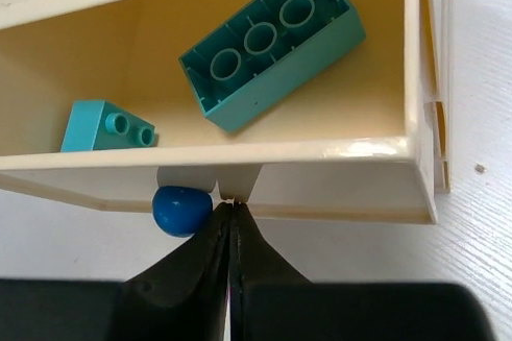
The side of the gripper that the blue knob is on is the left.
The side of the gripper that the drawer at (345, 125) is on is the right.
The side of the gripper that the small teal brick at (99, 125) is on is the left.
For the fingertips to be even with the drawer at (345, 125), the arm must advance 3.7 cm.
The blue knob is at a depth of 13.8 cm.
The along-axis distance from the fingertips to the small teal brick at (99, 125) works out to 4.3 cm.
